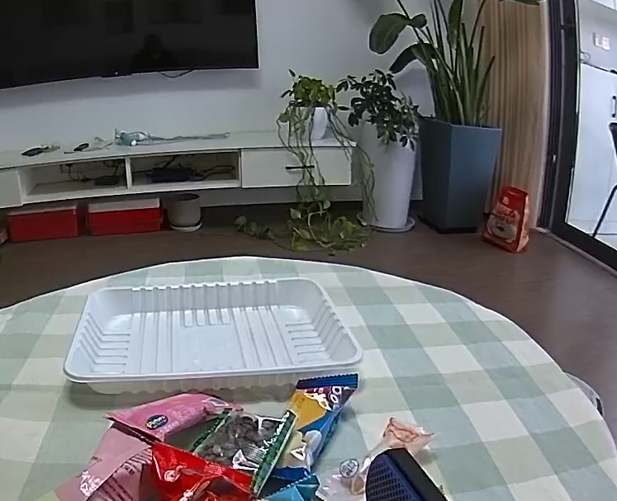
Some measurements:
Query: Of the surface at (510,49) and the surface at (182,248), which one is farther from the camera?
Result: the surface at (510,49)
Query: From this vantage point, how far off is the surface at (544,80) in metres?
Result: approximately 2.42 metres
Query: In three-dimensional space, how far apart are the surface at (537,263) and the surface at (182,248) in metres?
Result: approximately 1.64 metres
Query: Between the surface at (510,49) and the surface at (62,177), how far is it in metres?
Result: approximately 2.40 metres
